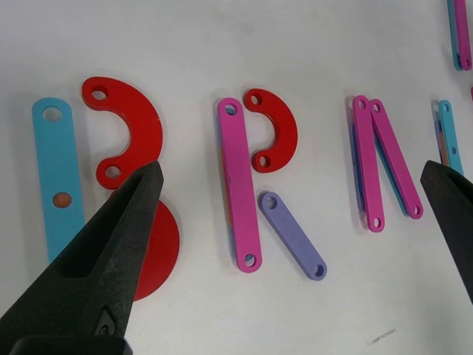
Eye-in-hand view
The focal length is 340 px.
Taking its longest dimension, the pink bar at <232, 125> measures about 5 inches.
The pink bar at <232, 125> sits 10 inches from the camera.
